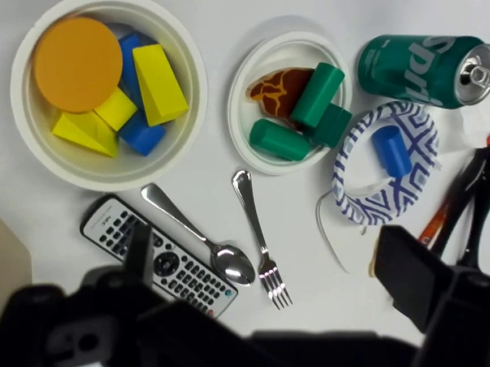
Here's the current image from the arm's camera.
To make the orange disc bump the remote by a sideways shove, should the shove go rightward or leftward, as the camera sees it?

rightward

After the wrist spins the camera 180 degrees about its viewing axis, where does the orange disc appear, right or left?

right

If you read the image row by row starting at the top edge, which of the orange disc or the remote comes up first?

the orange disc

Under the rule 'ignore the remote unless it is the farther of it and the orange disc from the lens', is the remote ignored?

no

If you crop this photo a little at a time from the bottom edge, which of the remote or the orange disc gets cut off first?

the remote

